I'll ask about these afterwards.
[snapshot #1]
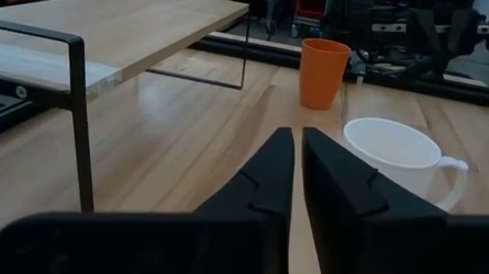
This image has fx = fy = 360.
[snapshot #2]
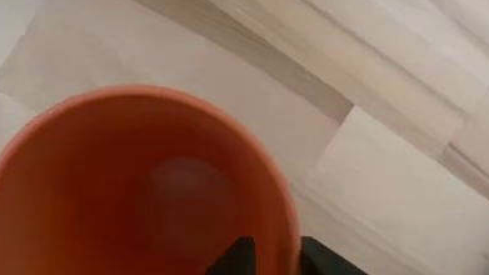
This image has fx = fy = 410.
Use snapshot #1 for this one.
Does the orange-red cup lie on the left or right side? Right.
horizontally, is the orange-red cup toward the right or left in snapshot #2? Left.
